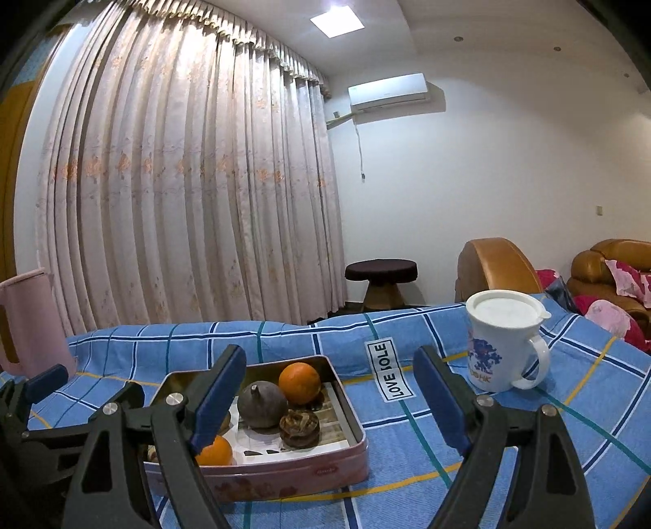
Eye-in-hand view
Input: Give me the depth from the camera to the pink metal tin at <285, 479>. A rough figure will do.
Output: around 133 millimetres
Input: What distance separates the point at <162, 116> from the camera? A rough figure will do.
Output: around 903 millimetres
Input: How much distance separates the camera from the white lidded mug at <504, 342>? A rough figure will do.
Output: around 196 millimetres
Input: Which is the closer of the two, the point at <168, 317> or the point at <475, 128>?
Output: the point at <168, 317>
